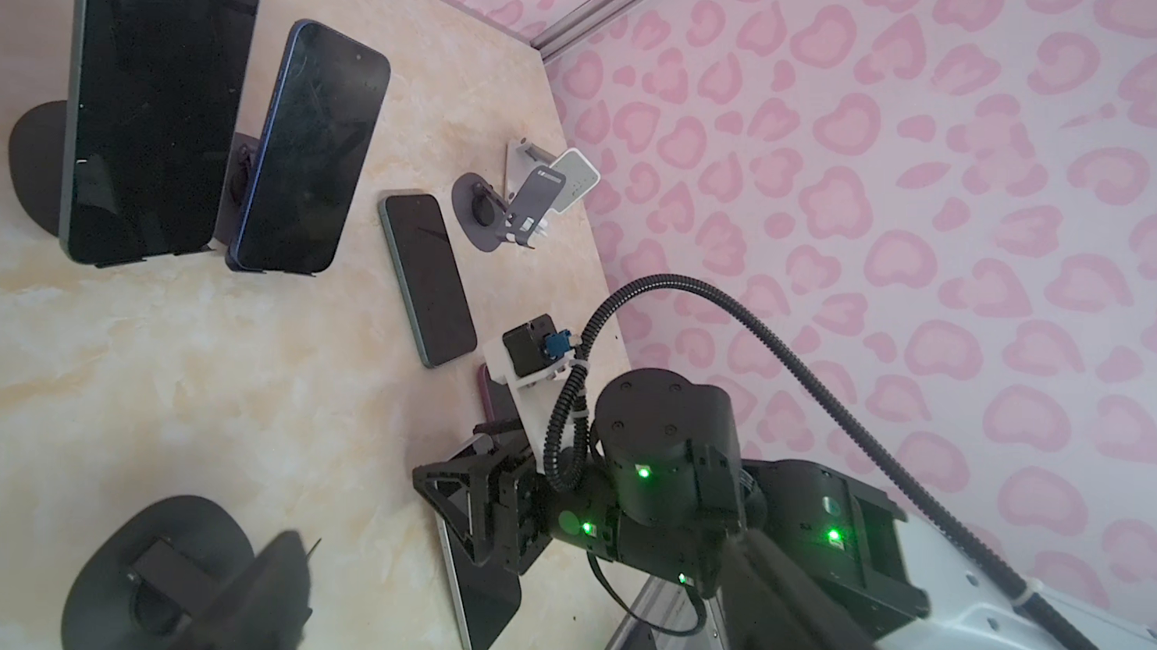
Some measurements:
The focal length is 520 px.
Question: What does the large phone seen at (418, 237) measure lengthwise?
[1] 43.1 cm
[2] 8.5 cm
[3] 25.1 cm
[4] 14.6 cm
Answer: 4

Question: The dark stand seen at (152, 579) or the large phone seen at (418, 237): which one is nearer the camera?
[1] the dark stand
[2] the large phone
Answer: 1

Question: How much distance lies between the dark stand seen at (152, 579) and the large phone seen at (418, 237), point to point?
[1] 29.2 cm
[2] 20.0 cm
Answer: 1

